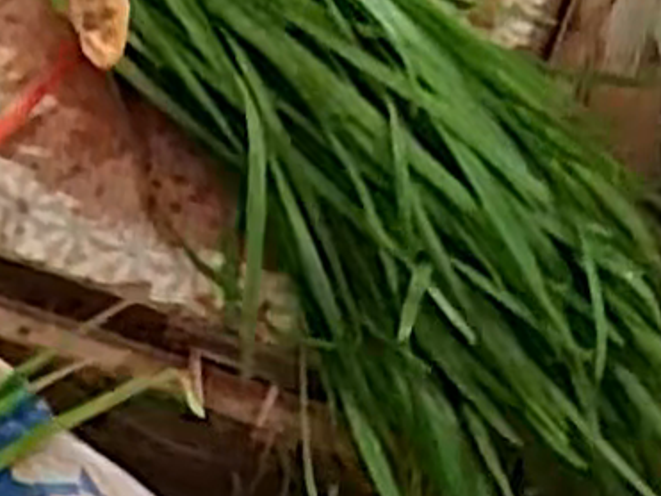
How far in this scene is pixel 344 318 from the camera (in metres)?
0.576

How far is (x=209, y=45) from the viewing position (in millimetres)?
587

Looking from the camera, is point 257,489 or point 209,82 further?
point 257,489

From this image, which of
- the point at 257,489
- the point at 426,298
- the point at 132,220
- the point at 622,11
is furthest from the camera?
the point at 622,11

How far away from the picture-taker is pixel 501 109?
0.580 metres

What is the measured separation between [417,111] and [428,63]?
23mm

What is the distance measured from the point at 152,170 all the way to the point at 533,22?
0.197 m

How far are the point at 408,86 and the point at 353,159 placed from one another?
3.9 cm

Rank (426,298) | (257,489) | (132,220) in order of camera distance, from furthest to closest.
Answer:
1. (257,489)
2. (132,220)
3. (426,298)

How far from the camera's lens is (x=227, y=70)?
0.585m

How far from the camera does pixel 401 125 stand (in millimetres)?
569

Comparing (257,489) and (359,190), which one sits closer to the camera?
(359,190)

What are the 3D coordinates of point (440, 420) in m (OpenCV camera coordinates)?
(0.047, 0.074, 0.573)

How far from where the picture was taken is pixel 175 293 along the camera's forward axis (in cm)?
59.4

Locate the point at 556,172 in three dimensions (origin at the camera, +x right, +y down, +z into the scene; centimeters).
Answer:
(9.8, -3.3, 57.6)

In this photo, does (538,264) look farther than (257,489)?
No

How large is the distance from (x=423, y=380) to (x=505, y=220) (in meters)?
0.076

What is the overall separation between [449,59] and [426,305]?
0.359ft

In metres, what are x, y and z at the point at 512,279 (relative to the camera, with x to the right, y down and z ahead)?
(0.077, 0.013, 0.565)

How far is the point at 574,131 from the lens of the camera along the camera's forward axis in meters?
0.592

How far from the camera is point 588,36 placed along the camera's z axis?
2.265 feet

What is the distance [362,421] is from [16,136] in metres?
0.208

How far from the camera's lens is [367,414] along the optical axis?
582 millimetres
